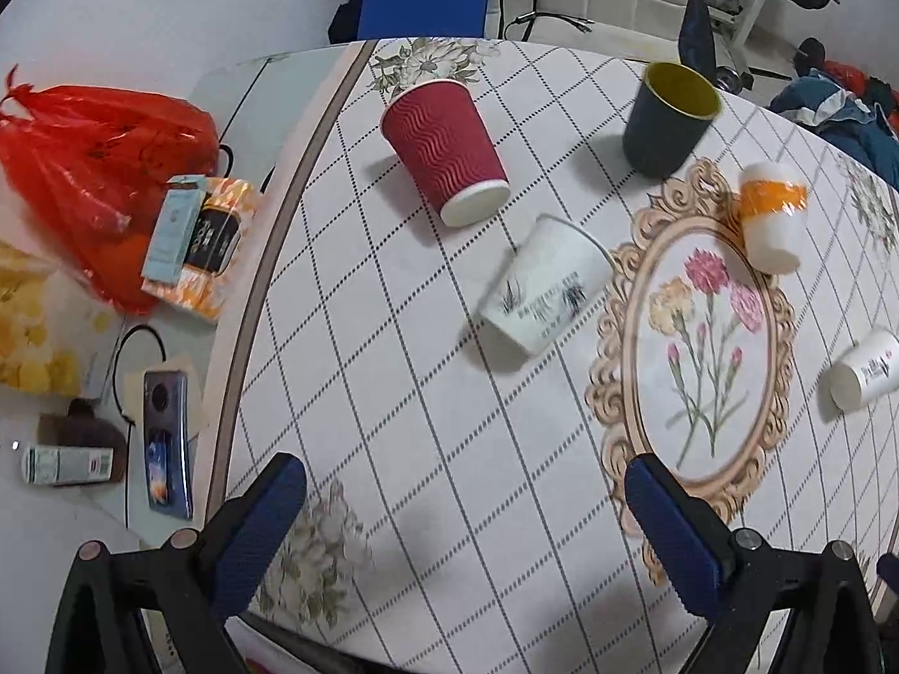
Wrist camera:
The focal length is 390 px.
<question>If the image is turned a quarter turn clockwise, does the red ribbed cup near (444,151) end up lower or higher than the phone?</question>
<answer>lower</answer>
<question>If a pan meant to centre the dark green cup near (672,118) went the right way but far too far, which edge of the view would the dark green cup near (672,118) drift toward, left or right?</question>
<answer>left</answer>
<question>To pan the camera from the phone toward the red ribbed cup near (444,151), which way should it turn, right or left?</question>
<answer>right</answer>
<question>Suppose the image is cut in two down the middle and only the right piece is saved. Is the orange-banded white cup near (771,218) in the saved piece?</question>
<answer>yes</answer>
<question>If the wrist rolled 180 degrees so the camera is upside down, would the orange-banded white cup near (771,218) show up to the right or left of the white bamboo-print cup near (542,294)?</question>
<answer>left</answer>
